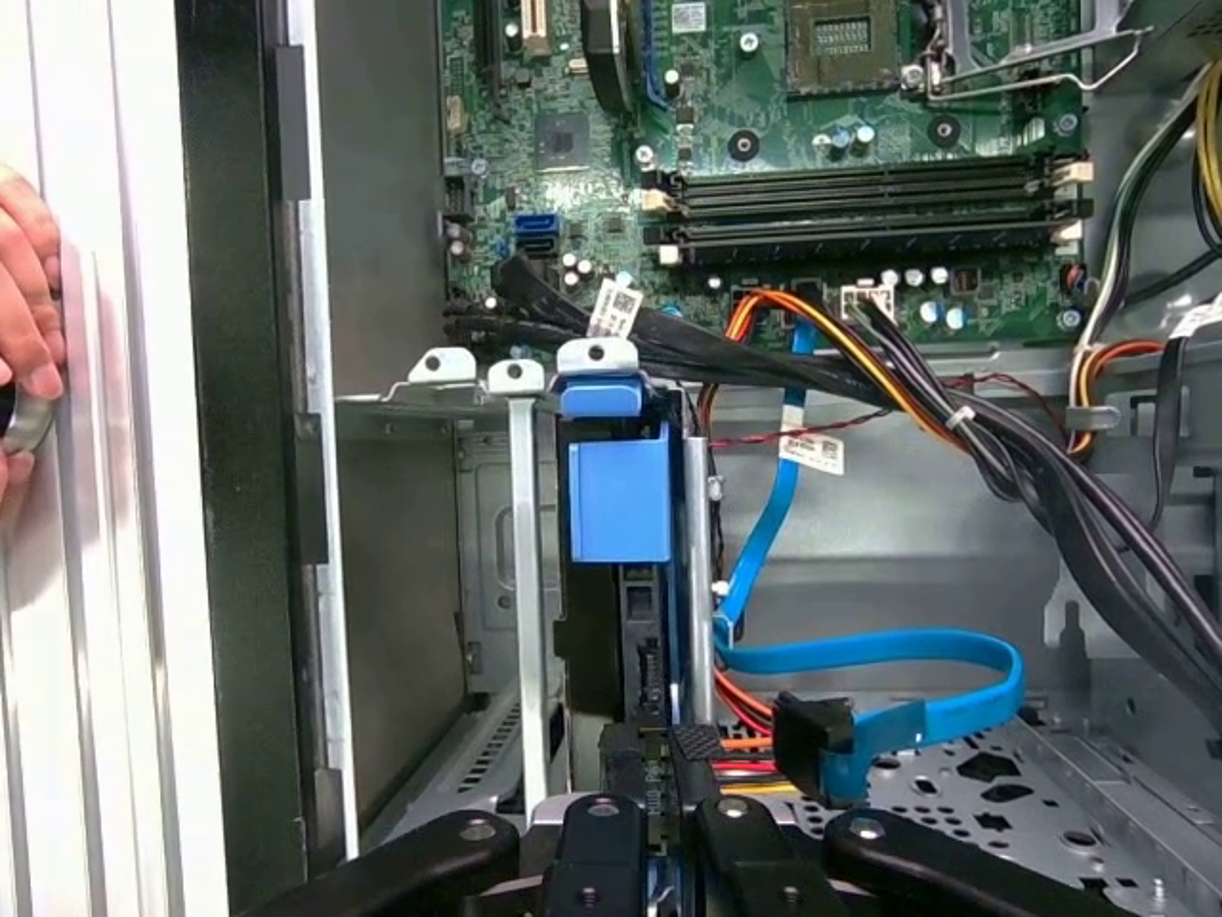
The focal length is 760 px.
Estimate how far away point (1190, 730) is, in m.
0.235
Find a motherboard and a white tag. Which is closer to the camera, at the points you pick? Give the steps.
Motherboard: at (690, 151), depth: about 29.6 cm
White tag: at (617, 304), depth: about 23.0 cm
Depths: 23.0 < 29.6
Closer: white tag
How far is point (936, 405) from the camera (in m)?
0.235
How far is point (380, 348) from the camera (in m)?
0.228
